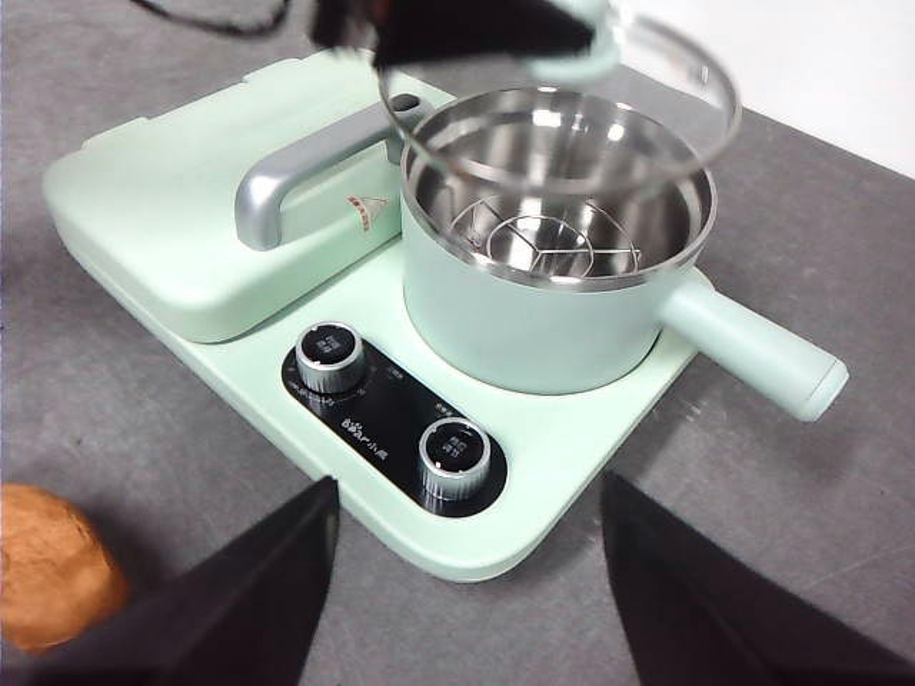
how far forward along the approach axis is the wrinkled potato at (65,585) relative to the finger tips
Around 112 millimetres to go.
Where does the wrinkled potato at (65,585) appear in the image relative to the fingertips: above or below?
In the image, the wrinkled potato at (65,585) is below the fingertips.
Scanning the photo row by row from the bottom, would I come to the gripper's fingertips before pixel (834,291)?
Yes.
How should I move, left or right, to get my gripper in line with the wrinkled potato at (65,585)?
It's left for the wrinkled potato at (65,585).
